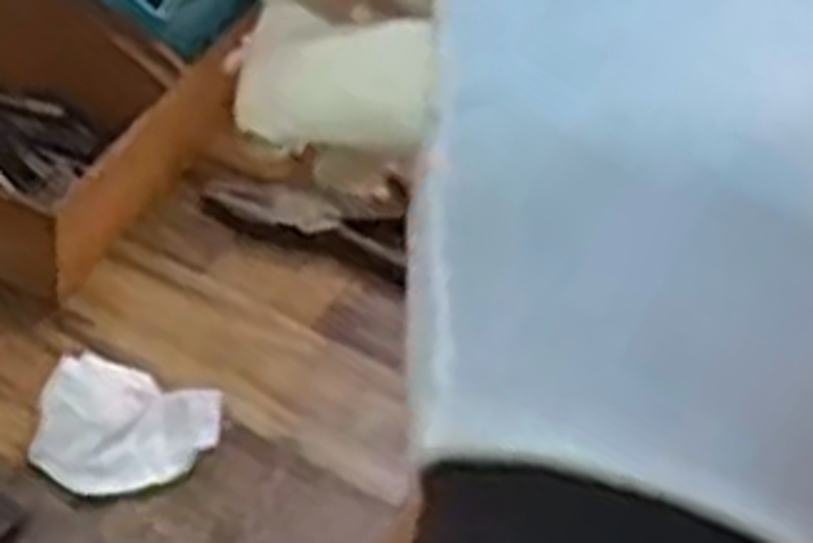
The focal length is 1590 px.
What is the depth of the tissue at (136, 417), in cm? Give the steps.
Opposite edges: (33, 431), (221, 430)
True span ≈ 6.6 cm
Span in the image = √((221 - 33)² + (431 - 430)²) = 188 px
Depth = focal length · true span / span in the image = 1590 · 6.6 / 188 = 55.8 cm
